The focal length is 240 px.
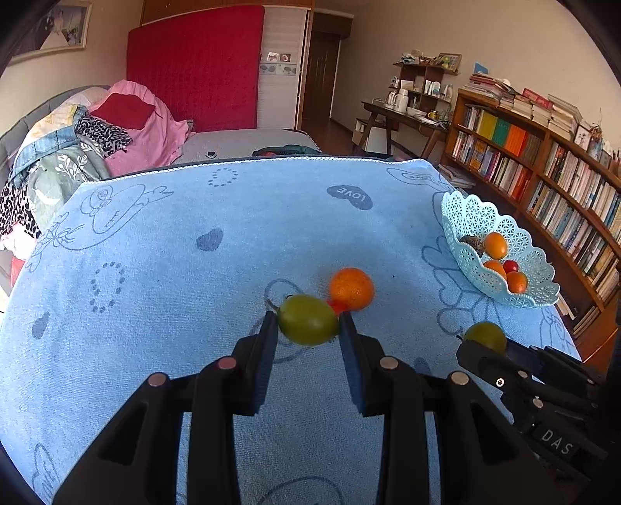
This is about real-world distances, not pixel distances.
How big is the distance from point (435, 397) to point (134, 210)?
0.365 metres

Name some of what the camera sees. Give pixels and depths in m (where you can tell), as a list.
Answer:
- basket (466, 212): 0.307 m
- blue patterned towel (194, 249): 0.233 m
- small red tomato (337, 306)
- green tomato (307, 319): 0.111 m
- bookshelf (543, 167)

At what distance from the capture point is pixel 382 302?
21.6cm

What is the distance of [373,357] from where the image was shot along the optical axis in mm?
84

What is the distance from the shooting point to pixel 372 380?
0.072 meters

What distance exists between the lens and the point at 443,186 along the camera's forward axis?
1.444 ft

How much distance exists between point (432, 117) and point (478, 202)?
81.65 inches

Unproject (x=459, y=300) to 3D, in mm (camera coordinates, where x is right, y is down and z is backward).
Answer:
(167, 48, -223)

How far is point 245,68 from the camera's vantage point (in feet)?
6.818

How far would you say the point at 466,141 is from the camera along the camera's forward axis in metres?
1.323

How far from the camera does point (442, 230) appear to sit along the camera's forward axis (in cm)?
31.1

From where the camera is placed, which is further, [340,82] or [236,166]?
[340,82]

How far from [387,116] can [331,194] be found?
2.054 metres

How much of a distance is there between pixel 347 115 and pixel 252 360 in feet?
15.219

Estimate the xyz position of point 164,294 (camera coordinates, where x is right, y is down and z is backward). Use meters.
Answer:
(-0.130, 0.034, -0.188)

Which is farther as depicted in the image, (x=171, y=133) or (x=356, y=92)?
(x=356, y=92)

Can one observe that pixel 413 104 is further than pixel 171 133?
Yes

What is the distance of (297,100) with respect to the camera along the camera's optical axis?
2767mm
